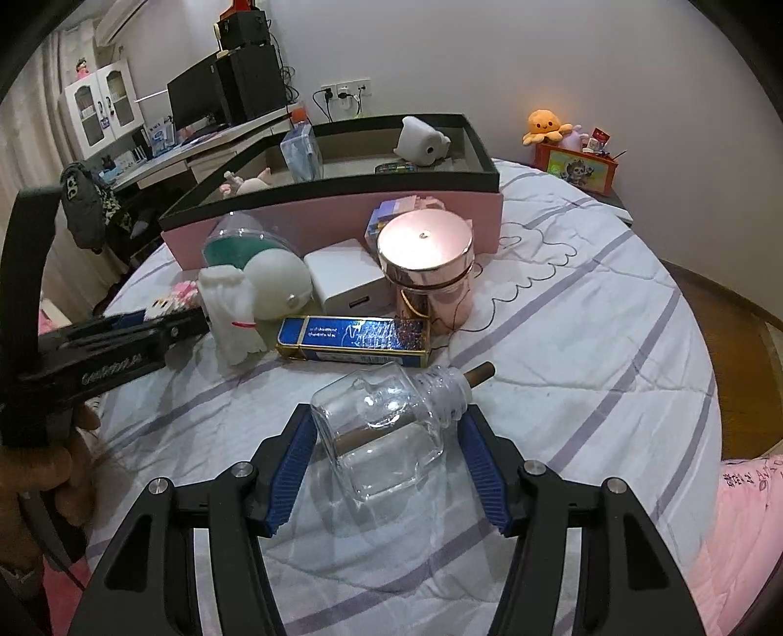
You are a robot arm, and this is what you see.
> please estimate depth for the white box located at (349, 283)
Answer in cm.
Measured from the camera, the white box located at (349, 283) is 16.2 centimeters away.
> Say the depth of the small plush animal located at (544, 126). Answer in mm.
Measured from the camera, the small plush animal located at (544, 126) is 800 millimeters away.
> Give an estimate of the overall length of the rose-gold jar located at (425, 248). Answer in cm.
The longest side of the rose-gold jar located at (425, 248) is approximately 5.5 centimeters.
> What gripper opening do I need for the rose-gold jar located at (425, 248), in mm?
A grasp on the rose-gold jar located at (425, 248) requires a jaw opening of about 39 millimeters.
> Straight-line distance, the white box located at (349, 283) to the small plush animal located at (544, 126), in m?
The direct distance between the white box located at (349, 283) and the small plush animal located at (544, 126) works out to 1.153 meters.
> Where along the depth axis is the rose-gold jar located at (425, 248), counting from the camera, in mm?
The camera sees the rose-gold jar located at (425, 248) at a depth of 127 millimeters.
